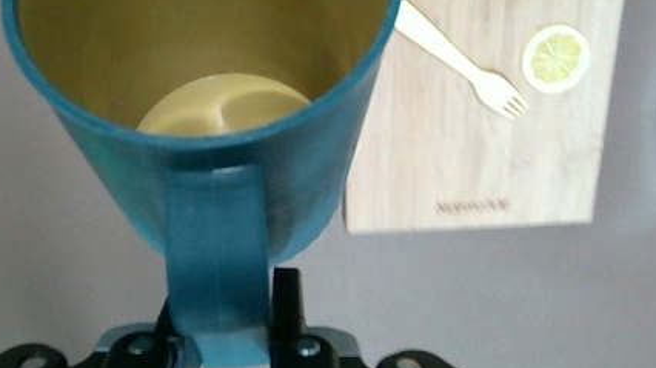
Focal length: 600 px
1. If a grasp were aimed at the exact centre of this view, on which side of the gripper would the handle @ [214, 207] be, right or left?
(A) right
(B) left
(B)
2. If this photo were printed and then turned round through a full circle, which side would the wooden cutting board @ [441, 162] be on, right or left?
(A) right
(B) left
(A)
3. From which side should air be blown at the handle to move it away from the photo's middle, left or right?
(A) left
(B) right
(B)
